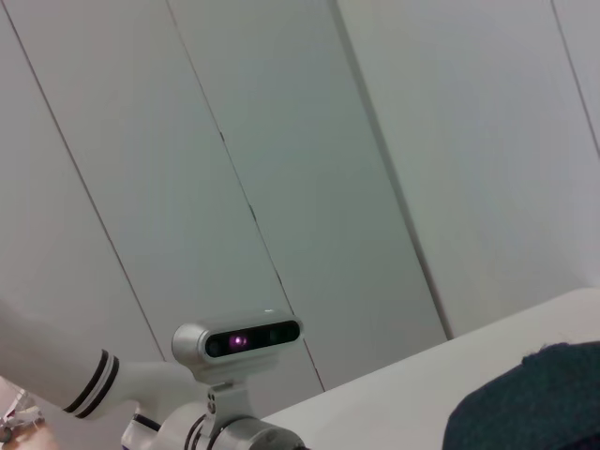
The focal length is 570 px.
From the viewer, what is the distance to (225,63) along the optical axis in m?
1.36

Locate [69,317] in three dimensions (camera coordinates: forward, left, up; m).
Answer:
(1.433, 0.592, -0.227)

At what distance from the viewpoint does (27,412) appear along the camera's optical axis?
3429 millimetres

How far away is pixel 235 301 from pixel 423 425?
89.5cm

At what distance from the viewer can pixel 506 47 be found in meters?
0.70

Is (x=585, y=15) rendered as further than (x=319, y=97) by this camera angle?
No

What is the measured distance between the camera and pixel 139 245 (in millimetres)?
1413

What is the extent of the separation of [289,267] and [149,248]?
352mm

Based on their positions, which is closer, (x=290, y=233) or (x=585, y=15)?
(x=585, y=15)

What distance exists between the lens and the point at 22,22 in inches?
51.36

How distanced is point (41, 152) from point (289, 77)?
61.4 centimetres

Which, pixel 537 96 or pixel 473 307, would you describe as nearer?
pixel 537 96

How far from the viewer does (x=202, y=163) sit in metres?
1.39

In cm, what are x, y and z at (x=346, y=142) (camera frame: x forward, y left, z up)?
(141.2, -9.9, 20.9)

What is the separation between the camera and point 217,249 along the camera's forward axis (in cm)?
143.0

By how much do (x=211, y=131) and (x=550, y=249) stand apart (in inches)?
33.72

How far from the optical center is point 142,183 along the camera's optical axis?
54.65 inches
